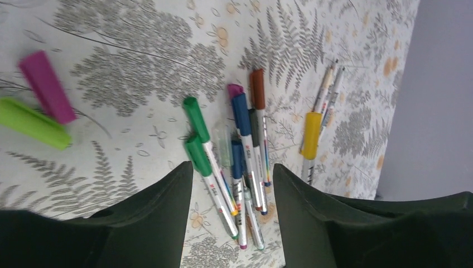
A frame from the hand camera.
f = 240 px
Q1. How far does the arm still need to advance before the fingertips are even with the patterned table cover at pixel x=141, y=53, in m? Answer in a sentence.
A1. Along the tool axis, the patterned table cover at pixel x=141, y=53 sits beyond the tool tip by 0.076 m.

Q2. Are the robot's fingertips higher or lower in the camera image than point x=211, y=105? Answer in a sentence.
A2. In the camera image, the robot's fingertips appear lower than point x=211, y=105.

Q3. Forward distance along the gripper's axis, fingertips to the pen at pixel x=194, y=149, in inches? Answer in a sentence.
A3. The forward offset of the pen at pixel x=194, y=149 from the gripper's fingertips along the gripper's pointing direction is 1.8 in.

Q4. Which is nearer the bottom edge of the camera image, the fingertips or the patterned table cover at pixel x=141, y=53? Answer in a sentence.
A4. The fingertips are nearer the bottom of the camera image than the patterned table cover at pixel x=141, y=53.

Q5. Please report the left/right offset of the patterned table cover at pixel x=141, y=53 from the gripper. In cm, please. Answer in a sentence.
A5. The side offset from the fingertips to the patterned table cover at pixel x=141, y=53 works out to 6.8 cm to the left.

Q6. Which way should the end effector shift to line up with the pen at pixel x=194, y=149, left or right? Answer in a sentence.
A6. To grasp the pen at pixel x=194, y=149, the jaws have to slide left.

